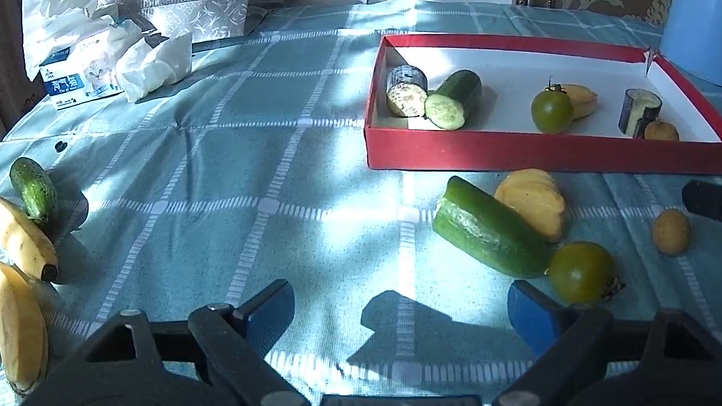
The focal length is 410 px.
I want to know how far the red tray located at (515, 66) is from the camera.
about 404 mm
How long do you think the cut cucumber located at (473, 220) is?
about 68 mm
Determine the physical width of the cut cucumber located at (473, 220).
about 33 mm
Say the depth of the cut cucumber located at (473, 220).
about 207 mm
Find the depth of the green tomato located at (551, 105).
about 290 mm
